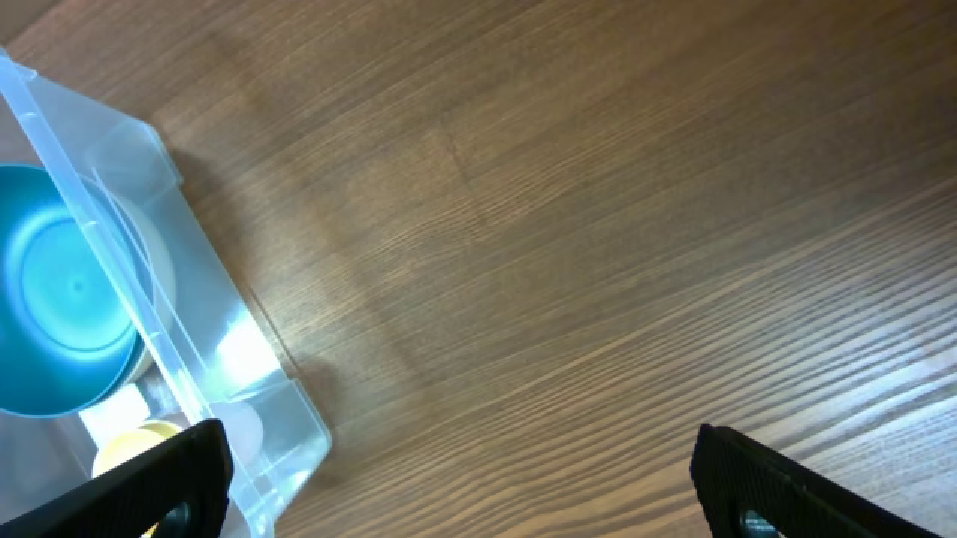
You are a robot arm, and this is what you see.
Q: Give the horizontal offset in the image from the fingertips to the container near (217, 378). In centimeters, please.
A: Left by 18.2 centimeters.
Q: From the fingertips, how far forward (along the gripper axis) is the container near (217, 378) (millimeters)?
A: 203 millimeters.
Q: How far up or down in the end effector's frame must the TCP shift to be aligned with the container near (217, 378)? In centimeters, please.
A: Down by 14.1 centimeters.
